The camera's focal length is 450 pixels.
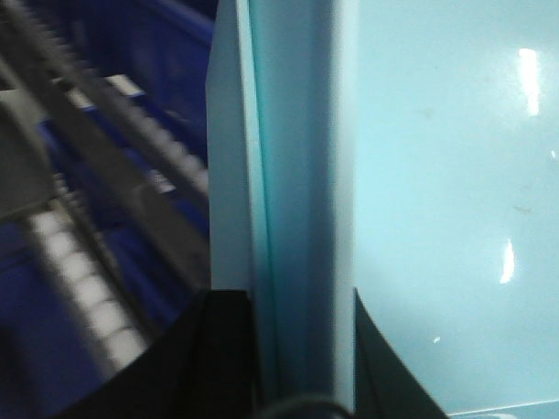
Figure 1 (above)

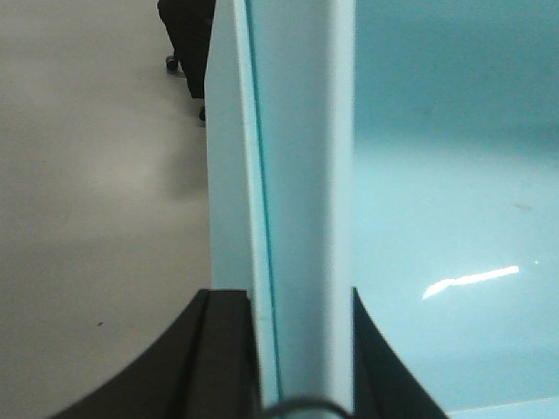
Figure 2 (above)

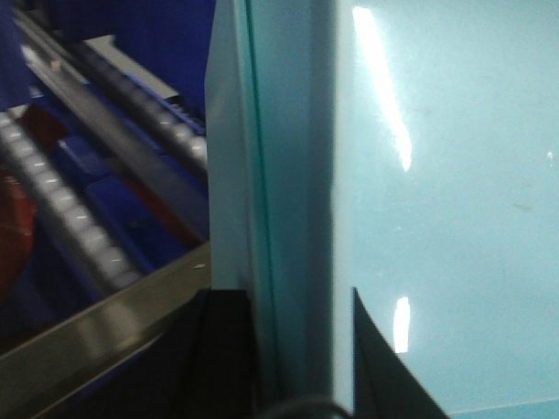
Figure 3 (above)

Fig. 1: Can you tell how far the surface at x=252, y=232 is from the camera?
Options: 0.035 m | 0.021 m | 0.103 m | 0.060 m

0.103 m

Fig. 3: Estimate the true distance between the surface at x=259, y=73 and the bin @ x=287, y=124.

0.020 m

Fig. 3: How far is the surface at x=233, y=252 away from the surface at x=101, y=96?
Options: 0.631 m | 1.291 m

0.631 m

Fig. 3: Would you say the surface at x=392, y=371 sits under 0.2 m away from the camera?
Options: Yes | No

Yes

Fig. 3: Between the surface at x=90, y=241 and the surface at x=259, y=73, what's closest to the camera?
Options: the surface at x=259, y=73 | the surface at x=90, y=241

the surface at x=259, y=73

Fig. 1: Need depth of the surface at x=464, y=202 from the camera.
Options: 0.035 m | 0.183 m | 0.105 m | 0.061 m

0.183 m

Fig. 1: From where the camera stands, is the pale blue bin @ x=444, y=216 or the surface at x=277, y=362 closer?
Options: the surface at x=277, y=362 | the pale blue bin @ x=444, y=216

the surface at x=277, y=362

